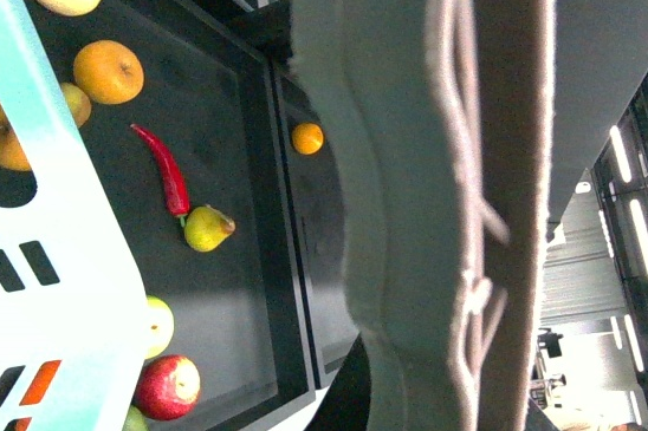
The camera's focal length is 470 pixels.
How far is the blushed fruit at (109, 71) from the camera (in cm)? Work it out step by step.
Physical span ≈ 8.1 cm
Edges: (87, 94), (130, 50)
Apparent span = sqrt((130 - 87)^2 + (94 - 50)^2) = 62 px
Distance from the camera = focal length * physical span / apparent span = 470 * 8.1 / 62 = 61.4 cm
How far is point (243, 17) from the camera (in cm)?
95.8
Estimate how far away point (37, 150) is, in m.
0.210
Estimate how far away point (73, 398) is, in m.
0.218
